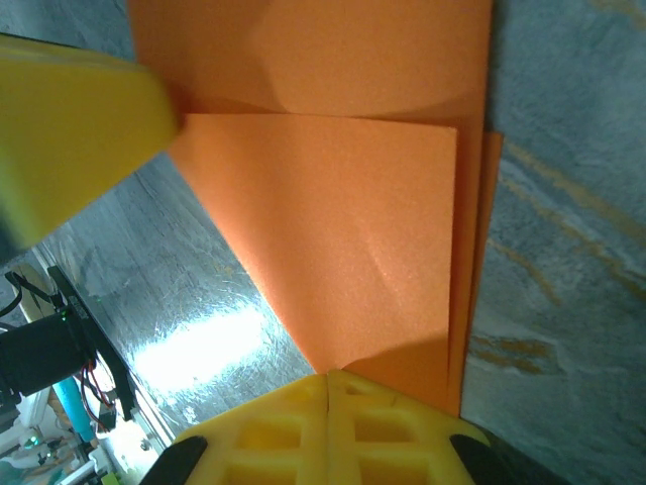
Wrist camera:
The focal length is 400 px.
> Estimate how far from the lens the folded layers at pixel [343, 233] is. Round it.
0.07 meters.
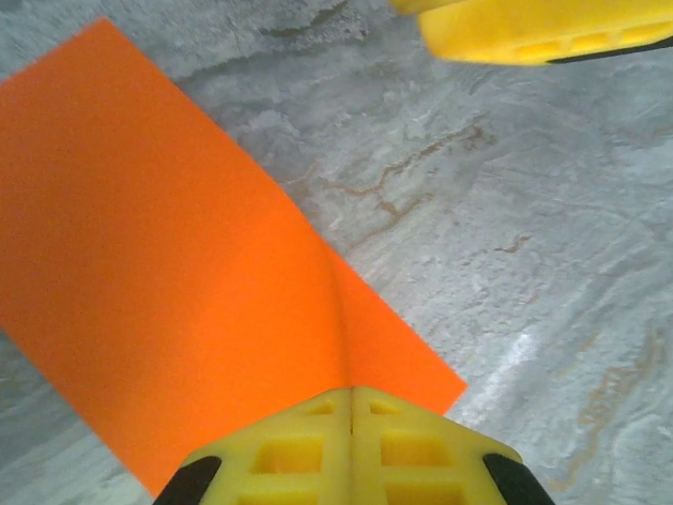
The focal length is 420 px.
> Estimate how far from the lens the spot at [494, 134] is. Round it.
0.17 meters.
